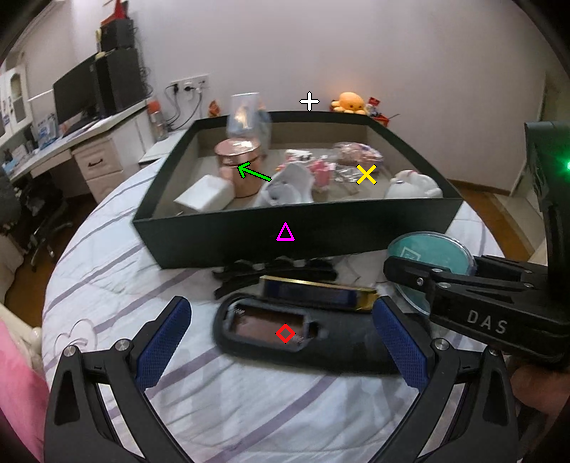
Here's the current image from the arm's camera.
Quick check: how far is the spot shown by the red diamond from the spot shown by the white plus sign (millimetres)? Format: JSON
{"answer_mm": 1379}
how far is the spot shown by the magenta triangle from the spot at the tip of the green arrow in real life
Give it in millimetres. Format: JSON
{"answer_mm": 94}
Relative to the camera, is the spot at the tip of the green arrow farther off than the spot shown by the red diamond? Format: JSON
{"answer": true}
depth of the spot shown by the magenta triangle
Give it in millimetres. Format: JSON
{"answer_mm": 150}
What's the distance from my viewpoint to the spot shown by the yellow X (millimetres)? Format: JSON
{"answer_mm": 267}
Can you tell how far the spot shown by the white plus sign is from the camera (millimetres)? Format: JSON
{"answer_mm": 1172}
